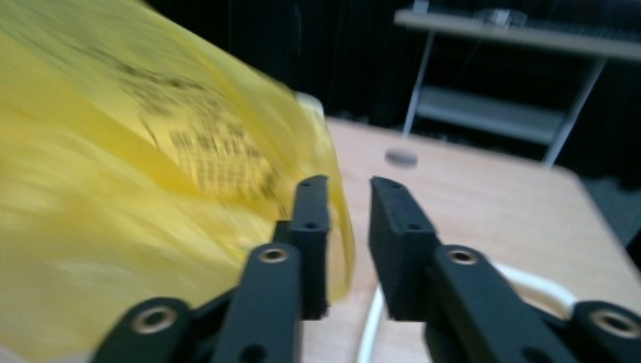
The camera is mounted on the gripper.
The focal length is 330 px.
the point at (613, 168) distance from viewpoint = 1.76 metres
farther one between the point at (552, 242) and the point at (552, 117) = the point at (552, 117)
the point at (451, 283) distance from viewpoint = 0.06 metres
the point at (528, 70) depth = 1.65 metres
